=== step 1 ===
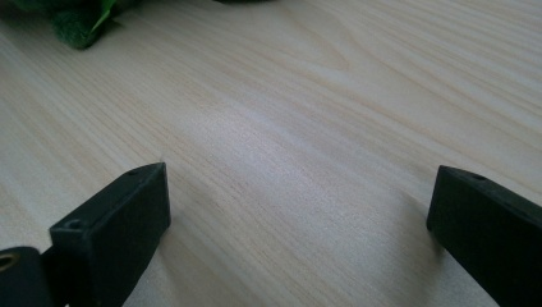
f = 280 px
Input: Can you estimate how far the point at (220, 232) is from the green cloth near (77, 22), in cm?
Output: 12.9
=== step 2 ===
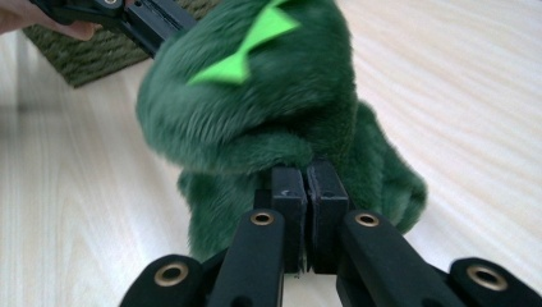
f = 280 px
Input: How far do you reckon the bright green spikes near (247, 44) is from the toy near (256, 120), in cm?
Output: 2.4
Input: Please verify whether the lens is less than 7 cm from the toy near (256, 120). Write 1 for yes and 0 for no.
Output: 0
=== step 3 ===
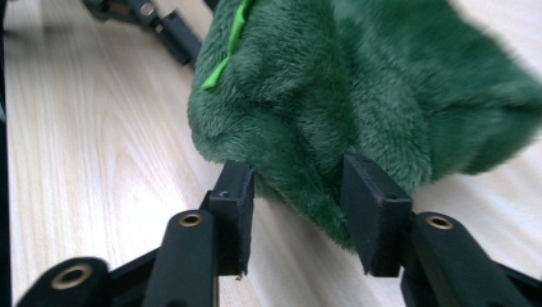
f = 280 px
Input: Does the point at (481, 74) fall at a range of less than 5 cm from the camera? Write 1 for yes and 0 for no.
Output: 0
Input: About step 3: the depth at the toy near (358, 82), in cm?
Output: 12.2
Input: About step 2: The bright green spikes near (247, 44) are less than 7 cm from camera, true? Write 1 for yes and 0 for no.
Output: 0
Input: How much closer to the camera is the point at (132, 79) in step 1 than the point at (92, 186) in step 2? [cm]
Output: 9.7
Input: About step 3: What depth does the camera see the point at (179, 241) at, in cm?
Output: 6.0
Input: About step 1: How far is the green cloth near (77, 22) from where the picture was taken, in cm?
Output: 13.8
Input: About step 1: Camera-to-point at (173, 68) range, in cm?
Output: 13.3
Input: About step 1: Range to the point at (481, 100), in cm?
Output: 12.3
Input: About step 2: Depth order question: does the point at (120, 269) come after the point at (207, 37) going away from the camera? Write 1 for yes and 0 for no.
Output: 1
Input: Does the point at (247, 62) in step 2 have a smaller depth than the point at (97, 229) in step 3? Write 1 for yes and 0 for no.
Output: 1
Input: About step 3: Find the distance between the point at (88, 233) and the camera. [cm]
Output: 15.3
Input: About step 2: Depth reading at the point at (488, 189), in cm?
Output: 19.1
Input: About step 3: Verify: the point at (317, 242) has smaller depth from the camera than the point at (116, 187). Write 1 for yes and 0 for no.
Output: 1
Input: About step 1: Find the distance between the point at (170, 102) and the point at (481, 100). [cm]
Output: 13.9
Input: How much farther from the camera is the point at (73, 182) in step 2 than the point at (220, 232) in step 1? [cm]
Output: 13.3
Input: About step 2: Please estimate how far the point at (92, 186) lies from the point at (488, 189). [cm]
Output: 30.0
